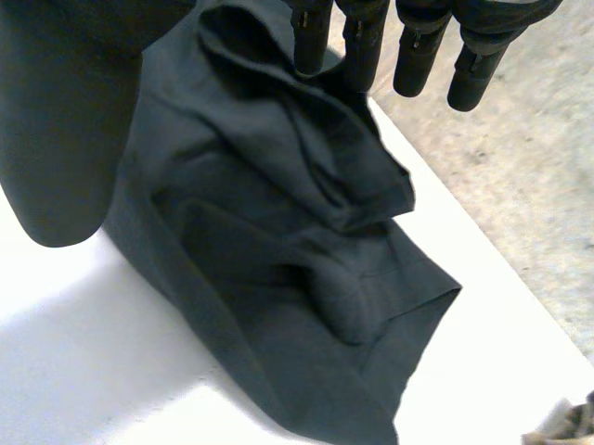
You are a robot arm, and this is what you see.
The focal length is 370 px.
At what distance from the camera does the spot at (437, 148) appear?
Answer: 24.8 inches.
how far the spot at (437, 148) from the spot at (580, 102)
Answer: 7.9 inches.
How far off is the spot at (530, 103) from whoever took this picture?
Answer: 21.3 inches.
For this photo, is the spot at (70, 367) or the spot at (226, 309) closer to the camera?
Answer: The spot at (70, 367).
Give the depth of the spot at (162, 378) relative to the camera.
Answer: 6.2 inches.
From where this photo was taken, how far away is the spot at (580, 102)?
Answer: 19.9 inches.
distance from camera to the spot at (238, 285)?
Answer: 7.8 inches.
